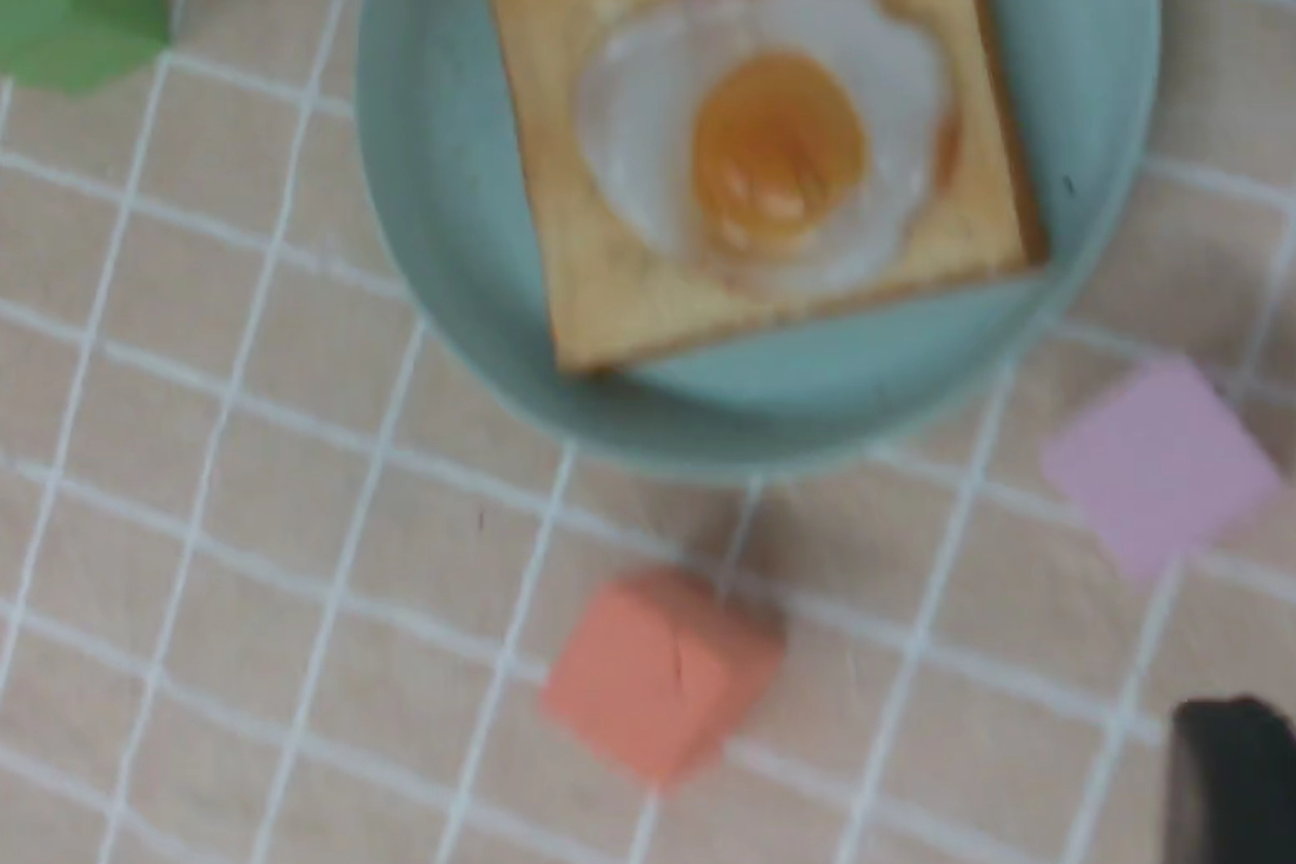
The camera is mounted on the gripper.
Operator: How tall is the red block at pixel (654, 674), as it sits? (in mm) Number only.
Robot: 33
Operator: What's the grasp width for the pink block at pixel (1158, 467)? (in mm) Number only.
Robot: 34
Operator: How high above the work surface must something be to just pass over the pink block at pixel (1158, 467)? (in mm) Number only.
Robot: 33
